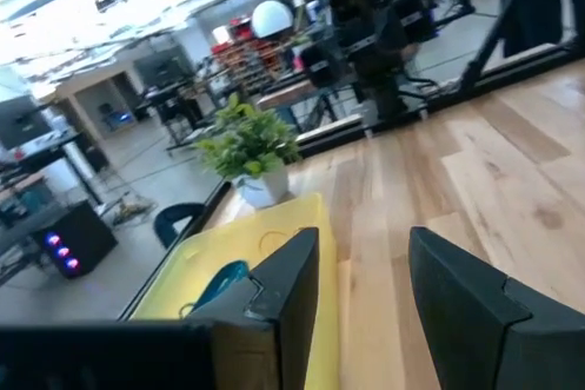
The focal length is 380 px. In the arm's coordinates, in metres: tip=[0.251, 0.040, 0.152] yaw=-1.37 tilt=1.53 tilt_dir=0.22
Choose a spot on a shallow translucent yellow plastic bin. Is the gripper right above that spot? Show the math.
Shallow translucent yellow plastic bin: at (246, 240)
Spot straight below the gripper: below the picture
Offset right in the picture ≈ -0.181 m
Offset up in the picture ≈ 0.301 m
Picture right, in the arm's axes = (cos(yaw), sin(yaw)) = (cos(-1.37), sin(-1.37)) = (0.199, -0.980)
Picture up, in the arm's axes = (-sin(yaw), cos(yaw)) = (0.980, 0.199)
Move = offset right · picture right + offset up · picture up = -0.181 · (0.199, -0.980) + 0.301 · (0.980, 0.199) = (0.259, 0.237) m
New position = tip + move = (0.251, 0.040) + (0.259, 0.237) = (0.510, 0.277) m
Distance to move = √(0.259² + 0.237²) = 0.351 m
Lined up (within 0.02 m)? 0.351 ≥ 0.02, so no
